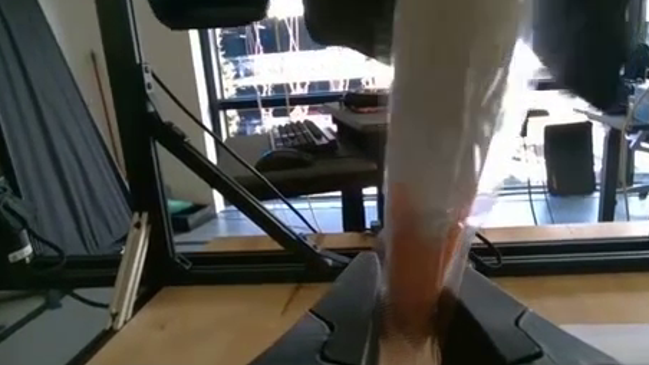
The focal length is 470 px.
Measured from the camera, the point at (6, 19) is 247.1 cm away.
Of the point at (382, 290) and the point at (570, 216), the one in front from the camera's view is the point at (382, 290).
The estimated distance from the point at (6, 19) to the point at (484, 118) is 301.1 cm.
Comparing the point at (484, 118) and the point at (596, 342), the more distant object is the point at (596, 342).
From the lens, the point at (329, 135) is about 117.1 cm away.
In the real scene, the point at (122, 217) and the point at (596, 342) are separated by 330.0 cm, point to point.
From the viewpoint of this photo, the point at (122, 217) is 324.7 cm away.
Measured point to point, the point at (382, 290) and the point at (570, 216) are 327.4 cm apart.
